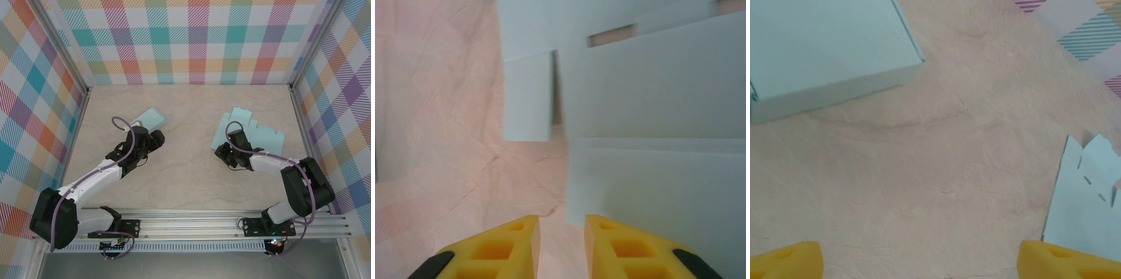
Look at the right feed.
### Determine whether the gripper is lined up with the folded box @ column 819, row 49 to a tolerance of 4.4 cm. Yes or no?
No

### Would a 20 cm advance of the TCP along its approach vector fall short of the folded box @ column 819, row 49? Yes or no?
No

